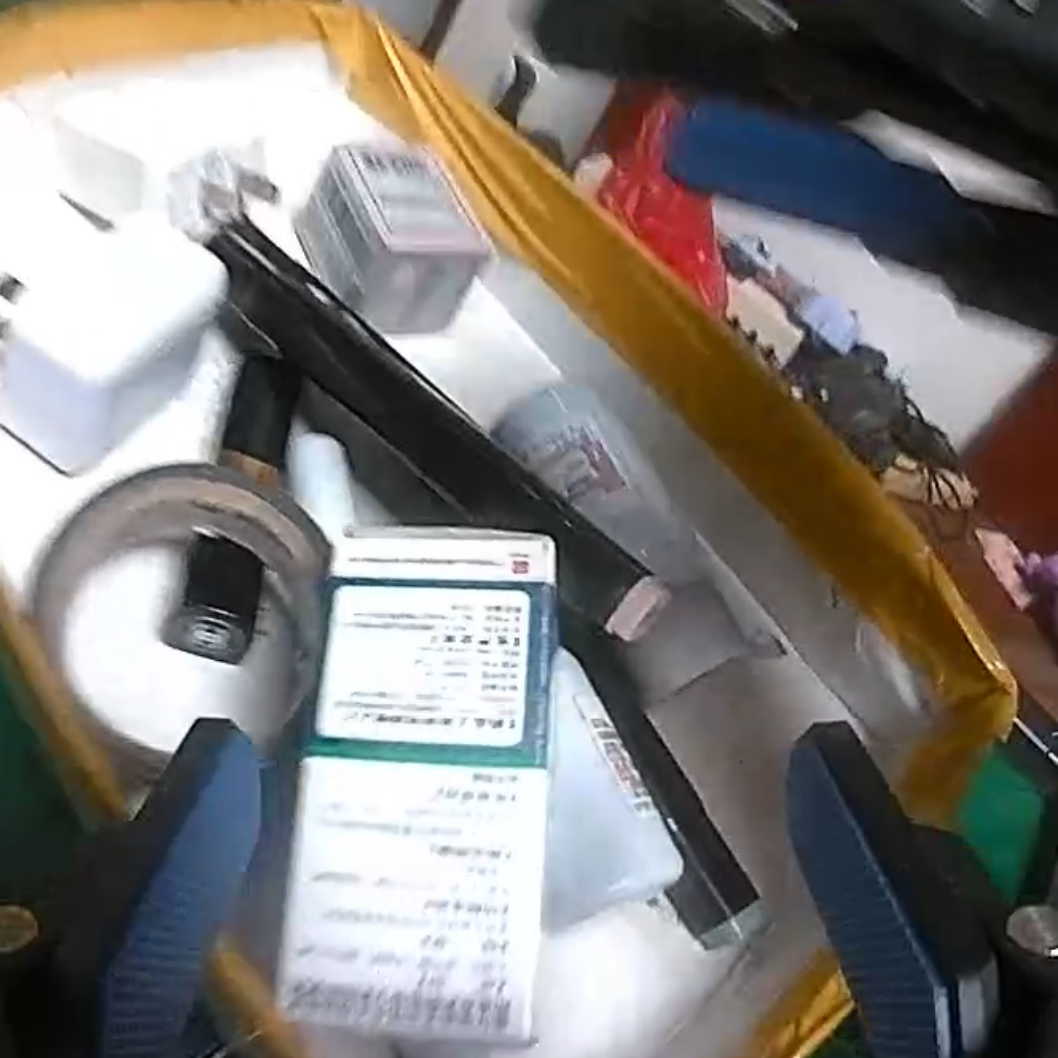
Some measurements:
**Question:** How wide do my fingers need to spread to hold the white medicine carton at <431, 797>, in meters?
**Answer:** Maybe 0.032 meters.

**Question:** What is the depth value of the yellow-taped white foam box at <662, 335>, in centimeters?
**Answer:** Depth: 23.9 centimeters.

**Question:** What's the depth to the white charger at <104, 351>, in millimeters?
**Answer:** I'd say 156 millimeters.

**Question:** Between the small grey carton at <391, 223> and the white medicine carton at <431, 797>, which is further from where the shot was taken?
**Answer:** The small grey carton, it's more distant.

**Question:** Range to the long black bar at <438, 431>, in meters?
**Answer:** 0.183 meters.

